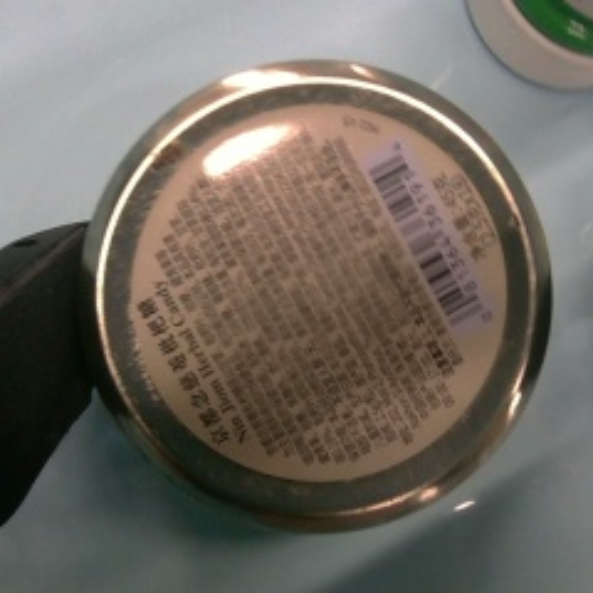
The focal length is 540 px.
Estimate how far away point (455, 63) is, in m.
0.11
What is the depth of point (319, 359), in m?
0.08
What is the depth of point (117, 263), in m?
0.07
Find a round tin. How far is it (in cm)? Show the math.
Position in the image: (317, 255)
Opposite edges: (105, 198), (529, 386)
Apparent size = sqrt((529 - 105)**2 + (386 - 198)**2) = 464 px
Physical size ~ 6.8 cm
Depth = focal length * physical size / apparent size = 540 * 6.8 / 464 = 7.9 cm
